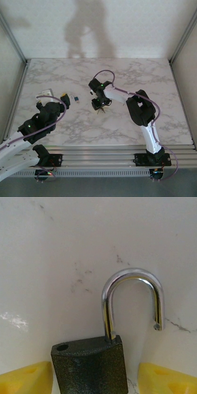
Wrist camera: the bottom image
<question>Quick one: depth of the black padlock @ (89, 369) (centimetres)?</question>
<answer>8.1 cm</answer>
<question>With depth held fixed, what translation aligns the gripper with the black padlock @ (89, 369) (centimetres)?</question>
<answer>0.2 cm left and 1.0 cm up</answer>
